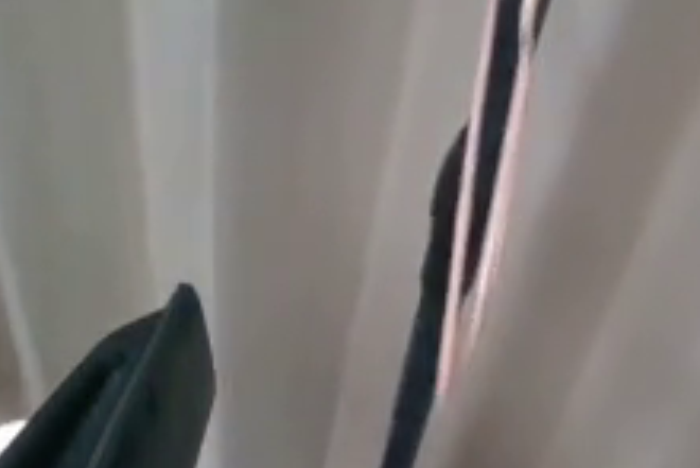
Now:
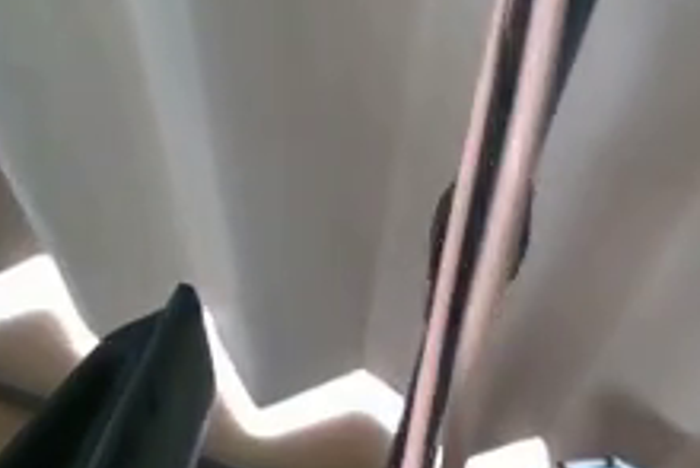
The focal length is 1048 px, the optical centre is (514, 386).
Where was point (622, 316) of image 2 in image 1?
[556, 414]
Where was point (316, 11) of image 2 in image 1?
[305, 125]
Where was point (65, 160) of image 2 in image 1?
[63, 295]
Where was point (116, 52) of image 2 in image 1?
[129, 178]
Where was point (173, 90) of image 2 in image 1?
[174, 212]
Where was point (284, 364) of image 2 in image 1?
out of view
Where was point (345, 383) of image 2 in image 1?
out of view
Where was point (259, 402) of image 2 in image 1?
out of view
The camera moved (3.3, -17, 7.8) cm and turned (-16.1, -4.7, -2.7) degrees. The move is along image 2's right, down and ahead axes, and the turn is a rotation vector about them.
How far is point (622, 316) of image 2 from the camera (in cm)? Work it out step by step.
In image 1: (556, 414)
Lens distortion: small
Corrected for the turn = (556, 414) rotated by (16.1, 4.7, 2.7) degrees = (652, 117)
Shift in y = 117 − 316 = -199 px
Pixels from centre = 117 − 386 = -269 px
Depth = (focal length × move down − pixels from centre × move ahead) / shift = (1048 × (-17) − (-269) × 7.8) / (-199) = (-17816 − (-2098.2)) / (-199) = -15717.8 / (-199) = 79.0 cm
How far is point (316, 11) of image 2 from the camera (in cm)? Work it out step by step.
In image 1: (305, 125)
Lens distortion: small
Corrected for the turn = (305, 125) rotated by (16.1, 4.7, 2.7) degrees = (395, -224)
Shift in y = -224 − 11 = -235 px
Pixels from centre = -224 − 386 = -610 px
Depth = (focal length × move down − pixels from centre × move ahead) / shift = (1048 × (-17) − (-610) × 7.8) / (-235) = (-17816 − (-4758)) / (-235) = -13058 / (-235) = 55.6 cm
